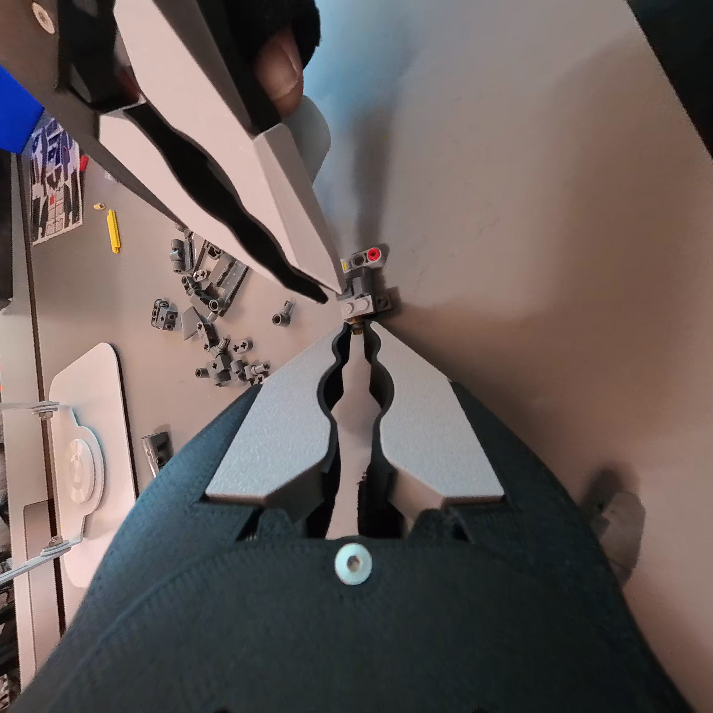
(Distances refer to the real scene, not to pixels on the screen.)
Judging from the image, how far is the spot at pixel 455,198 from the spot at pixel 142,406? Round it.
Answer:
29 cm.
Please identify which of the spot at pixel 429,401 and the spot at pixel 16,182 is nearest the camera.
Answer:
The spot at pixel 429,401.
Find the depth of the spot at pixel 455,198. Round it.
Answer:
13 cm.
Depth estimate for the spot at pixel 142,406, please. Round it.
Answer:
26 cm.
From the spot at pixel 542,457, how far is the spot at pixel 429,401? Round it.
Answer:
6 cm.
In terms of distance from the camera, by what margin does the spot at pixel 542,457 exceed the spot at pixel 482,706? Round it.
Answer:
8 cm.
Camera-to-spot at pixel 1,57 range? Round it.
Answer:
10 cm.
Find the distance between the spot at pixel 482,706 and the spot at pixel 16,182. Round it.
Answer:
72 cm.
